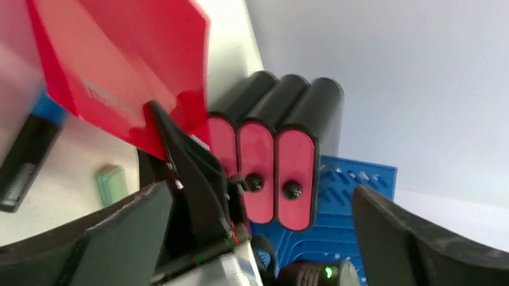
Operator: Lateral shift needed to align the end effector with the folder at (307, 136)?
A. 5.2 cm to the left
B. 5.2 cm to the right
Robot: B
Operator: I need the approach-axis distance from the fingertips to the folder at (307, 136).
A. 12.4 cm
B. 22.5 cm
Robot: B
